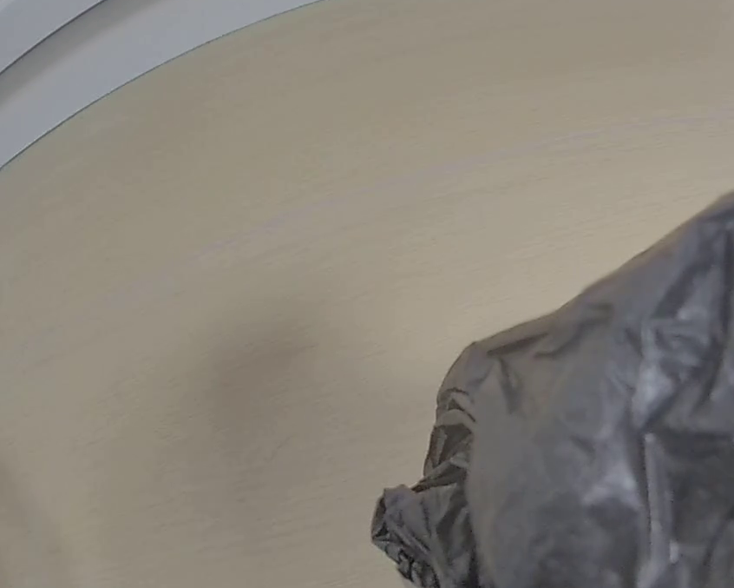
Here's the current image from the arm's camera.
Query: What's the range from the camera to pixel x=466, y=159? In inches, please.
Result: About 9.2 inches.
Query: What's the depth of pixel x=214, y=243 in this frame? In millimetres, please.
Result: About 253 millimetres.
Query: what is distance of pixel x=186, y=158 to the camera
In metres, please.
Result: About 0.309 metres.
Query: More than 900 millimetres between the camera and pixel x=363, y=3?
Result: No.
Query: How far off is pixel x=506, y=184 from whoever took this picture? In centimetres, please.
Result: About 21.8 centimetres.
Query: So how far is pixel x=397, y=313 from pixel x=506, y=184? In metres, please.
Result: About 0.086 metres.
